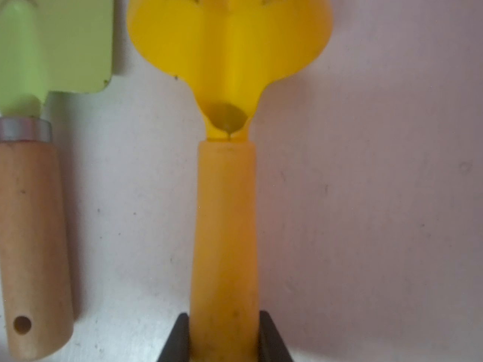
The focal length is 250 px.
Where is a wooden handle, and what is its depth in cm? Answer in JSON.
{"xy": [26, 185], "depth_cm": 9.4}
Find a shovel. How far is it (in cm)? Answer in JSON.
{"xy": [36, 33], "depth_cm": 9.8}
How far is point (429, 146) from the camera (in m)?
0.091
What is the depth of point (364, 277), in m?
0.095
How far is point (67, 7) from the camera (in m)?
0.099
